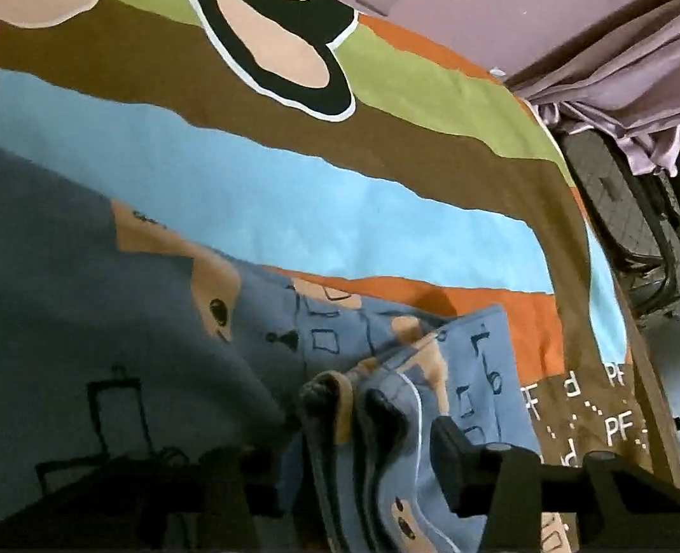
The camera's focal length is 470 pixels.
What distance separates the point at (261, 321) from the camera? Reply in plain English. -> Roughly 156 mm from the viewpoint.
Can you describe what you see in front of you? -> I see a colorful cover with wavy bands of brown, light blue, green and orange. A blue-grey patterned cloth lies on it, partly folded near my dark gripper fingers. At the upper right there is a draped mauve fabric with dark items below it.
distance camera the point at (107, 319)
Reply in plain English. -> Looks like 116 mm.
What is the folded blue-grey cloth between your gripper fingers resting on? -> The folded blue-grey cloth is resting on the colorful striped cover.
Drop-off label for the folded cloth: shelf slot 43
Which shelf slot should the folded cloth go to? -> The folded cloth should go to shelf slot 43.
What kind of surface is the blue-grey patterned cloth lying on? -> A bed with a colorful striped cover
